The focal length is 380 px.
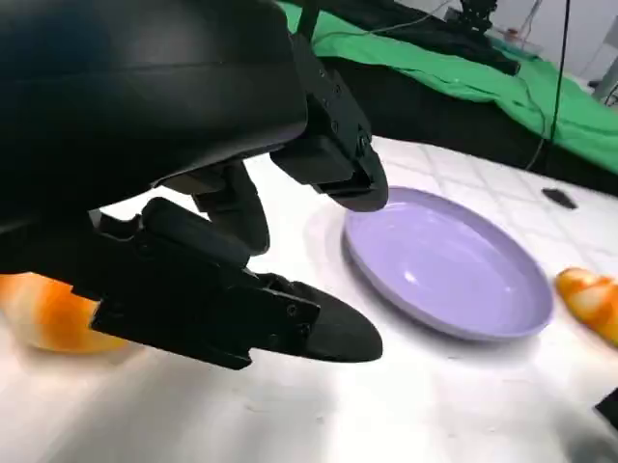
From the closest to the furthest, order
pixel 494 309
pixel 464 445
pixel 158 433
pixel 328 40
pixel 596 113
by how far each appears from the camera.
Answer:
pixel 158 433 < pixel 464 445 < pixel 494 309 < pixel 328 40 < pixel 596 113

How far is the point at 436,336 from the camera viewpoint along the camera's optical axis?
0.959 ft

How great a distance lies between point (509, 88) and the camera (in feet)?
2.313

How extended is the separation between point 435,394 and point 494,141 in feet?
1.722

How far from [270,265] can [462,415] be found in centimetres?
17.1

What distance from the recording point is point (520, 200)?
558mm

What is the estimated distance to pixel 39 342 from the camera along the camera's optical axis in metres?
0.187

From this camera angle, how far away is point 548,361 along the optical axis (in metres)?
0.304

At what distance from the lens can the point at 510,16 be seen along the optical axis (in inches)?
63.92

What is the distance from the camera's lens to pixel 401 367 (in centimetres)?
26.0

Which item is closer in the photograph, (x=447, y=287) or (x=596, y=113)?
(x=447, y=287)

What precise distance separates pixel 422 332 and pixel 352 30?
578 mm

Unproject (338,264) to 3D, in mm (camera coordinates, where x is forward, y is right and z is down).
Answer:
(328, 21, 27)

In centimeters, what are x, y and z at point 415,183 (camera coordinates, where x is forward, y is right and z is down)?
(50.1, 13.4, -6.5)

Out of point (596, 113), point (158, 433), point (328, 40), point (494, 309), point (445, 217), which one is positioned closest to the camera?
point (158, 433)

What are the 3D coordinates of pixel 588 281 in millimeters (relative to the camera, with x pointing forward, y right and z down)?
(358, 261, 46)

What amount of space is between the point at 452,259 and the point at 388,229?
0.069 m

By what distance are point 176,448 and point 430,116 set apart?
0.583m

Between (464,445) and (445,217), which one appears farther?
(445,217)

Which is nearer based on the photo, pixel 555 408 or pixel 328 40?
pixel 555 408

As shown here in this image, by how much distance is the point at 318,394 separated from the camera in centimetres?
22.7

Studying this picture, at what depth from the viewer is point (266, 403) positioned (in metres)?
0.214
